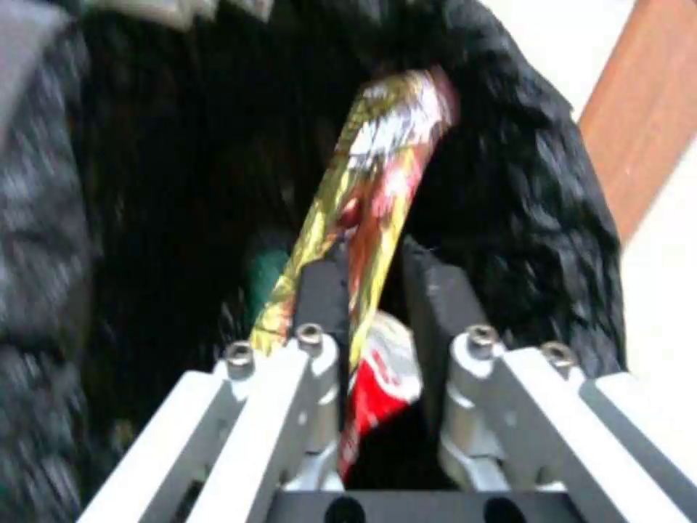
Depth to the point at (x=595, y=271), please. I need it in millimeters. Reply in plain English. In camera coordinates, the point at (x=595, y=271) has a depth of 166mm.
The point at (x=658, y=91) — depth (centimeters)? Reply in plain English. In camera coordinates, the point at (x=658, y=91) has a depth of 42cm.
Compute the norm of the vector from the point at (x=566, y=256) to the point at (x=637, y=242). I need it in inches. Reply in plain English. distance from the point at (x=566, y=256) to the point at (x=637, y=242) is roughly 23in
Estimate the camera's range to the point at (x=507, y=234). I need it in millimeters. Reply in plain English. The distance from the camera to the point at (x=507, y=234) is 199mm.
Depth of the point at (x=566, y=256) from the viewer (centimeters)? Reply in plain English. In this image, the depth of the point at (x=566, y=256) is roughly 17cm.
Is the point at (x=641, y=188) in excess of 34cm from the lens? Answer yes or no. Yes
